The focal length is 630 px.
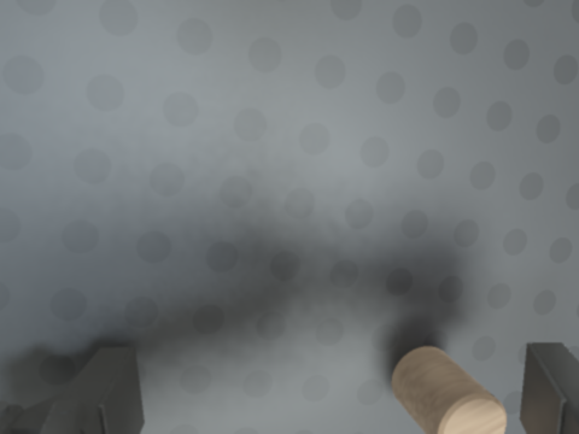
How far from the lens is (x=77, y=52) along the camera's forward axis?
155 mm

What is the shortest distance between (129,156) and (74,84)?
2.2 centimetres

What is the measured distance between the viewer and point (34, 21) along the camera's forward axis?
0.494ft

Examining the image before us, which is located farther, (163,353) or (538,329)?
(538,329)

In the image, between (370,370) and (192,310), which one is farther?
(370,370)

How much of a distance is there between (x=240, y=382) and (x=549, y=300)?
10.8cm

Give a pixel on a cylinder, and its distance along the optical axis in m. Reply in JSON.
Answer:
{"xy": [445, 396], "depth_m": 0.174}

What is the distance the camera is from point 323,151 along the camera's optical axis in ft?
0.580

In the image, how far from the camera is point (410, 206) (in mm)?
188

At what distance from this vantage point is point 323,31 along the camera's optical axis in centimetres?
16.9

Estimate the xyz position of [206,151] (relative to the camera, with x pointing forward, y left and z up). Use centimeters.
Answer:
(16.8, 2.2, 1.7)

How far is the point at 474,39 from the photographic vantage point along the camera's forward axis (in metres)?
0.181

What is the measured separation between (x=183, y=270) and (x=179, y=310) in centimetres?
1.2

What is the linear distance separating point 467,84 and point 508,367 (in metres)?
0.098

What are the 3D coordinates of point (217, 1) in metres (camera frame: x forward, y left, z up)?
(0.160, 0.018, 0.055)

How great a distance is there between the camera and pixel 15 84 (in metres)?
0.153

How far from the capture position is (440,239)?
19.3 cm
